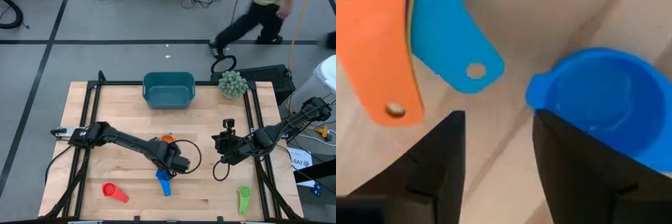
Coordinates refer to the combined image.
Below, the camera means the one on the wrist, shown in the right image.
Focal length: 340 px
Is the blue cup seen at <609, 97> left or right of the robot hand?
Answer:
right
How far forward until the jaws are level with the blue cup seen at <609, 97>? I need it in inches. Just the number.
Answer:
2.9
